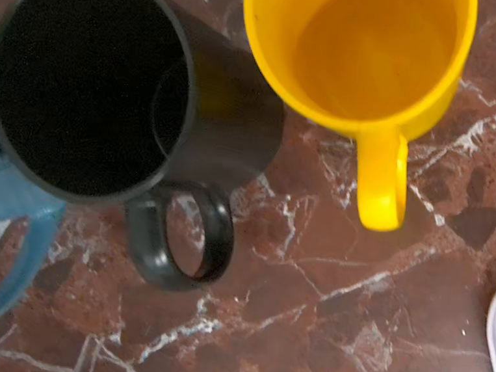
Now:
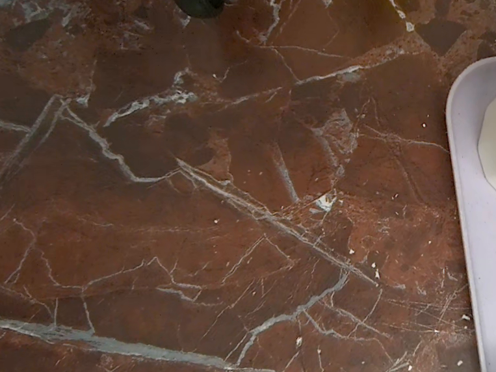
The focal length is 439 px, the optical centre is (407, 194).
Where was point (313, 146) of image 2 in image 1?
[345, 366]
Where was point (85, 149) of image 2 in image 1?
out of view
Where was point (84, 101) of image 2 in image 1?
[117, 338]
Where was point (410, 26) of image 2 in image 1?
[440, 220]
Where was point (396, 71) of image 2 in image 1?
[427, 274]
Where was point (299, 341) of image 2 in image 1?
out of view
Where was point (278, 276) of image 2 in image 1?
out of view
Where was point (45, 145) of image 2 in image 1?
out of view
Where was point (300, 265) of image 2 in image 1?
out of view
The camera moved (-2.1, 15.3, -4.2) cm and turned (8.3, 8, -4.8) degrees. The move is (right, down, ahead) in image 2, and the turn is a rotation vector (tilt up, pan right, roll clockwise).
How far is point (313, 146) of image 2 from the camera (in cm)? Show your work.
In image 1: (345, 366)
Lens distortion: small, but non-square pixels can throw off triangulation
Depth ≈ 27.4 cm
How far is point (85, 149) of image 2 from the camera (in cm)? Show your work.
In image 1: out of view, so can't triangulate
Depth ≈ 26.2 cm
